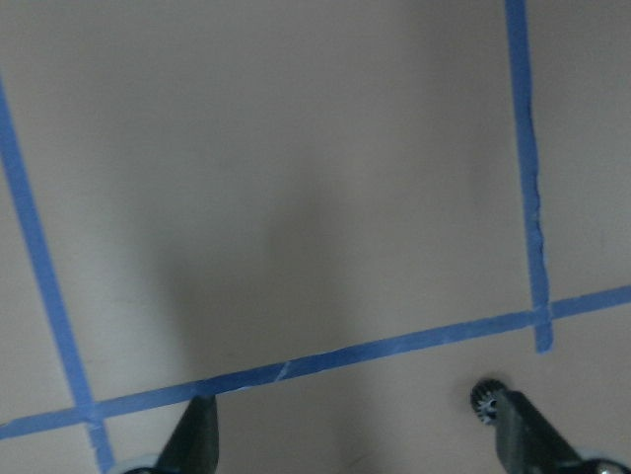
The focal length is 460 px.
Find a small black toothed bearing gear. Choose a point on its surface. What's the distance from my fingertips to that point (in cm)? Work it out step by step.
Where the fingertips would meet: at (353, 403), depth ≈ 16.0 cm
Small black toothed bearing gear: at (485, 390), depth ≈ 24.6 cm
Ahead = object depth − fingertip depth = 24.6 − 16.0 = 8.6 cm
Right of the fingertips ≈ 7.7 cm
Down from the fingertips ≈ 2.4 cm
Straight-line distance = √(ahead² + right² + down²) = √(8.6² + 7.7² + 2.4²) = 11.8 cm
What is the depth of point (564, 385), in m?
0.25
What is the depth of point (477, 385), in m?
0.25
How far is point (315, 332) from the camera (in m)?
0.24
